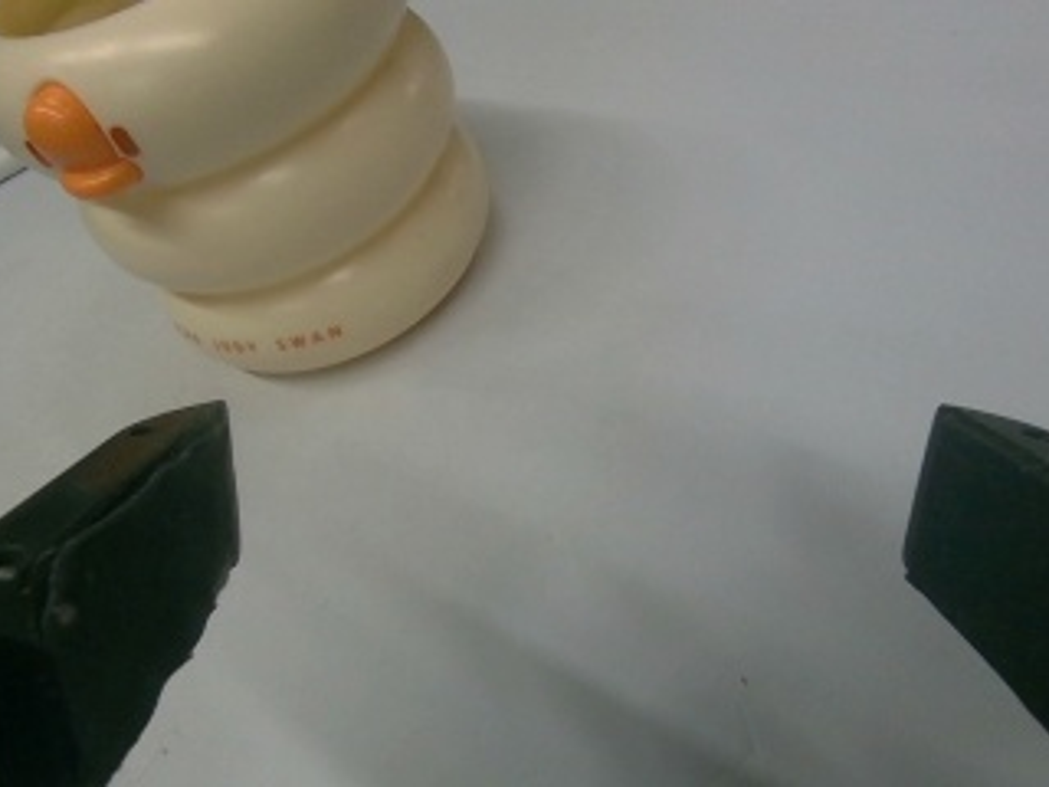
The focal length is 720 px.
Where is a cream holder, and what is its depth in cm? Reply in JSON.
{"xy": [240, 122], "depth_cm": 13.8}
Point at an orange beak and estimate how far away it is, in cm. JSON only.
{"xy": [70, 142], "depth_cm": 13.2}
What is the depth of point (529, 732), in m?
0.133
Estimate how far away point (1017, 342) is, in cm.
15.1
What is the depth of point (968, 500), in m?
0.077
